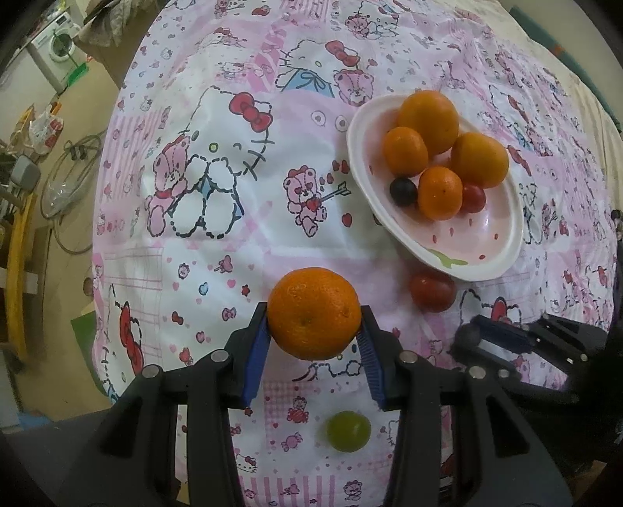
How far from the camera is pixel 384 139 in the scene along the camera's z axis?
6.97 inches

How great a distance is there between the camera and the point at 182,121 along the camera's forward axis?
16.2 cm

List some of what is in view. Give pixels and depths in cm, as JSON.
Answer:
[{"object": "green grape", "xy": [348, 431], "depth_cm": 11.9}, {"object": "table", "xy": [217, 242], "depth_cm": 14.9}, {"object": "white plate", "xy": [487, 257], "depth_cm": 16.8}, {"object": "orange", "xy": [315, 313], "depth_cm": 9.8}, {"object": "dark grape", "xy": [403, 191], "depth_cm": 17.7}, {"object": "small red tomato", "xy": [472, 198], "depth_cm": 17.6}]

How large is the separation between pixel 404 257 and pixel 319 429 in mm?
141

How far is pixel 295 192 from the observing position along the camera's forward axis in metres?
0.167

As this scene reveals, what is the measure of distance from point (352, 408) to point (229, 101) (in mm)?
257

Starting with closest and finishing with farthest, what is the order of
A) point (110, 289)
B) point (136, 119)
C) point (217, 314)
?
1. point (217, 314)
2. point (110, 289)
3. point (136, 119)

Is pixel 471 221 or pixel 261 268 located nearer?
pixel 261 268

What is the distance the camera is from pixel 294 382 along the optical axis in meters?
0.139

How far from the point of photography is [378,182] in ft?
0.602

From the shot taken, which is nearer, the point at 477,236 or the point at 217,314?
the point at 217,314

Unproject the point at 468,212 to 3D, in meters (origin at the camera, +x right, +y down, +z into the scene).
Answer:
(0.151, -0.037, 0.197)

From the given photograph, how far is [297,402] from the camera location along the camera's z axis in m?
0.135

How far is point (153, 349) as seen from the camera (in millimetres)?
127

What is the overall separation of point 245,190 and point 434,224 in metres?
0.155

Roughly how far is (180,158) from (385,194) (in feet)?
0.534

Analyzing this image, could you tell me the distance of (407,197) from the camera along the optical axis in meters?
0.177

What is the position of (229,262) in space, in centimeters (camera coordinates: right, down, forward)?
(-5.5, 0.8, 14.9)
